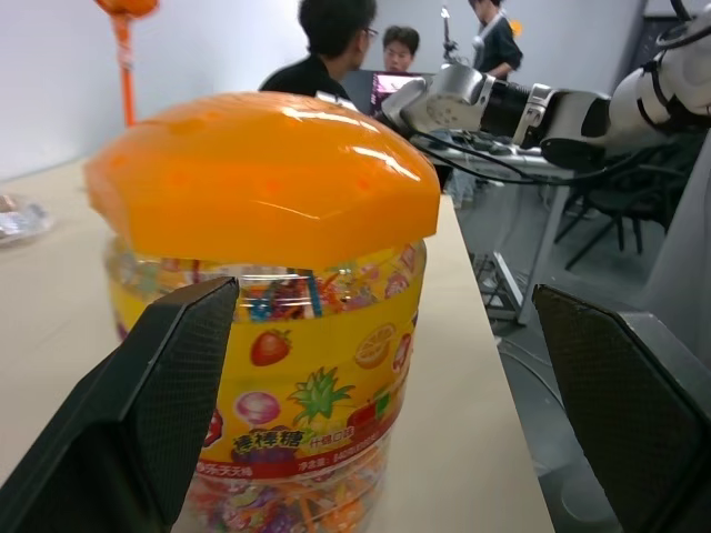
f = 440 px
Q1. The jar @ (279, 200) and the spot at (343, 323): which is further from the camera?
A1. the spot at (343, 323)

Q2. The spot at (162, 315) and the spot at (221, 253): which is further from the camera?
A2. the spot at (221, 253)

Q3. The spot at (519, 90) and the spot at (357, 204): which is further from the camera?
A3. the spot at (519, 90)

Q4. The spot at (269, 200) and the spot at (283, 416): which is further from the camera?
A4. the spot at (283, 416)

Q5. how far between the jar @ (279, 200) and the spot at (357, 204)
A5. 2.3 cm

